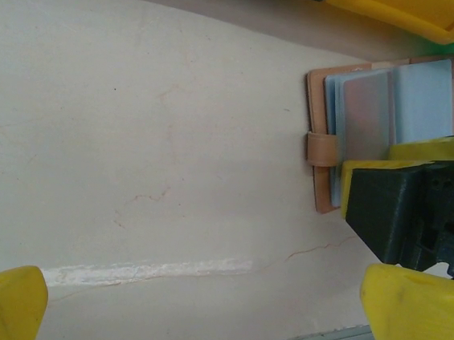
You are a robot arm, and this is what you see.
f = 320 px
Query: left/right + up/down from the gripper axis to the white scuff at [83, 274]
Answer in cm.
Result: left by 6.4 centimetres, down by 5.7 centimetres
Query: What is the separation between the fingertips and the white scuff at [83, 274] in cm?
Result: approx. 10.4 centimetres
